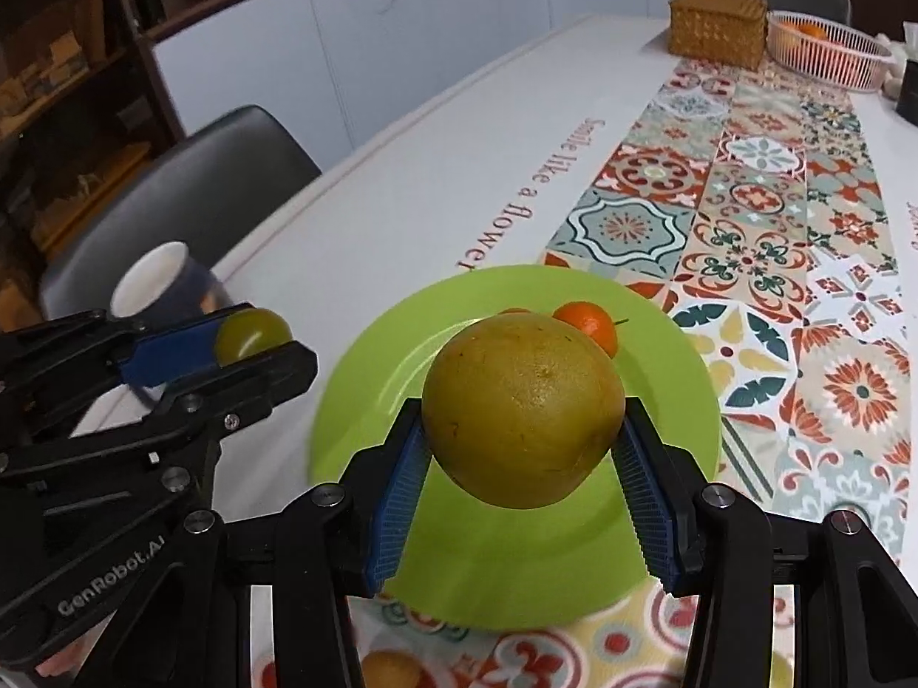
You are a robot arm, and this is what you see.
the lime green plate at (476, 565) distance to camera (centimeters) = 18.2
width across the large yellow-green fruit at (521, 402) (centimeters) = 4.7
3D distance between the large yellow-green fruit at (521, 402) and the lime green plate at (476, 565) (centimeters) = 13.8
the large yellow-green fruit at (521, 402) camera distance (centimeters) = 9.6
